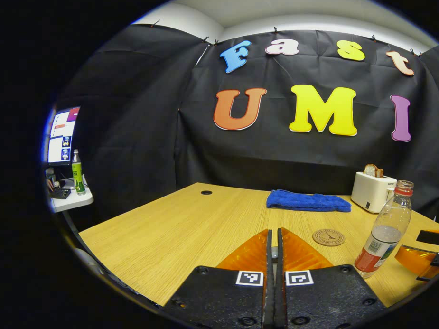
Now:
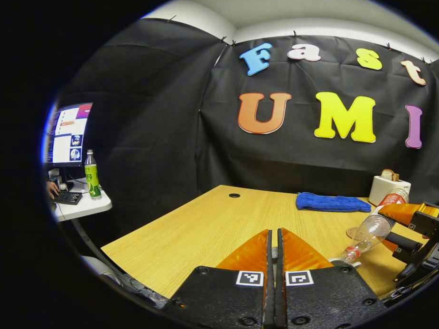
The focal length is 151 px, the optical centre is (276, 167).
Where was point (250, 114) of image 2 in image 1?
[226, 110]
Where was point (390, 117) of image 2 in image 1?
[374, 108]
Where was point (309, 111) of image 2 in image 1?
[285, 105]
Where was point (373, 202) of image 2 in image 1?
[355, 201]
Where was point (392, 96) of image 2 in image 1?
[375, 87]
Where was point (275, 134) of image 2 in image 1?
[250, 129]
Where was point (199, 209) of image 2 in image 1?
[167, 205]
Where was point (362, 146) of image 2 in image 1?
[342, 140]
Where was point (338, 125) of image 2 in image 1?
[314, 118]
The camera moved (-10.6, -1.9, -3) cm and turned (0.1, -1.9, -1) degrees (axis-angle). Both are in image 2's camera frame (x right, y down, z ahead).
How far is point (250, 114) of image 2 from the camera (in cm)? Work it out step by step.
Match in image 1: (226, 110)
Lens distortion: too large to triangulate
Estimated depth ≈ 82.5 cm
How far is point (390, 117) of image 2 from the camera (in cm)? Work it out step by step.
Match in image 1: (374, 108)
Lens distortion: too large to triangulate
Estimated depth ≈ 62.4 cm
